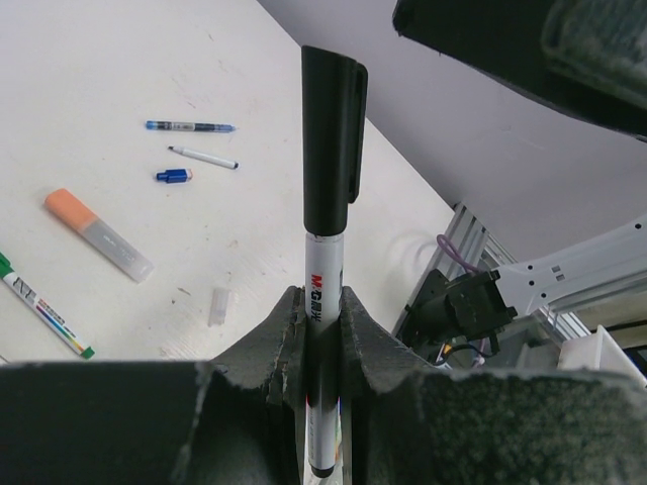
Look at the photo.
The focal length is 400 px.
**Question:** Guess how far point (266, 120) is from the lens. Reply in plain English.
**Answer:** 59.5 centimeters or so.

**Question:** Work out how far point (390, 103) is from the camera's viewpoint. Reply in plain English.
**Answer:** 74.7 centimeters, roughly.

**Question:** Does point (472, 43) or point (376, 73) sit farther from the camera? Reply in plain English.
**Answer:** I'd go with point (376, 73).

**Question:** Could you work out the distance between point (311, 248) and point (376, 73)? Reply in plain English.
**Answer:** About 71.0 centimeters, straight-line.

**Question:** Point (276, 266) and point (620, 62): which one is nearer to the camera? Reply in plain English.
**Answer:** I'd say point (620, 62).

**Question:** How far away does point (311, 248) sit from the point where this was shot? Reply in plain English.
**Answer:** 10.1 centimeters.

